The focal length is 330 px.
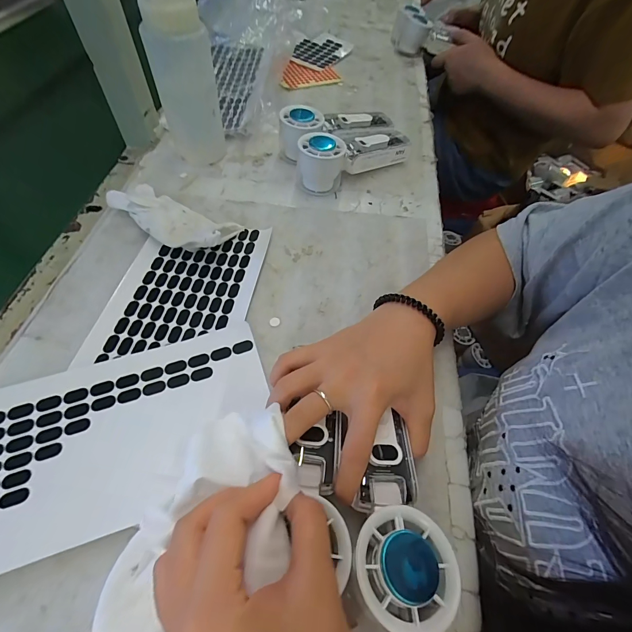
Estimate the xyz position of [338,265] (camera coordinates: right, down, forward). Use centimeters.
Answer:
(2.4, -5.6, 36.7)

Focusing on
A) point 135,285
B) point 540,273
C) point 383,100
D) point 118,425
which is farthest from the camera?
point 383,100

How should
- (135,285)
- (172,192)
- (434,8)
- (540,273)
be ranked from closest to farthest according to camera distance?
(540,273)
(135,285)
(172,192)
(434,8)

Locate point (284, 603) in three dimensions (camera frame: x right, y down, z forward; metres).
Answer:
(-0.013, 0.121, 0.140)

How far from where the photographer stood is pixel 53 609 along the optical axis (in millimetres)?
203

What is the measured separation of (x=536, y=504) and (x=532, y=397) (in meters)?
0.07

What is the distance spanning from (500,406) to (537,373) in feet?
0.12

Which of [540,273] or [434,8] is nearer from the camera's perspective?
[540,273]

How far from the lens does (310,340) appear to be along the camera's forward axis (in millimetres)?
317

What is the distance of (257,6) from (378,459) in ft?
2.17

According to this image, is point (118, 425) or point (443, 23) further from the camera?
point (443, 23)

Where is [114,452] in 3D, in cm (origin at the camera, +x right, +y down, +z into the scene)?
(-15.0, 10.2, 24.9)

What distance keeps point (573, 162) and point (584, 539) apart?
172.9 cm

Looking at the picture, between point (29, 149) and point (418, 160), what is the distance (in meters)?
0.86

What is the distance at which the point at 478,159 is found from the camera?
849 millimetres

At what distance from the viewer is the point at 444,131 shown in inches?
32.09

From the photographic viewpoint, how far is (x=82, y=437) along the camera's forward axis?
25.5cm

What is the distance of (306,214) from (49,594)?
0.39 meters

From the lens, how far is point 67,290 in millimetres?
334

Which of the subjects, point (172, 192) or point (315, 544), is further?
point (172, 192)

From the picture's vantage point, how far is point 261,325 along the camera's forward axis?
319 millimetres

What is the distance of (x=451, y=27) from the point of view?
2.353 ft

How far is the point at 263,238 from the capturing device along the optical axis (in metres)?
0.38
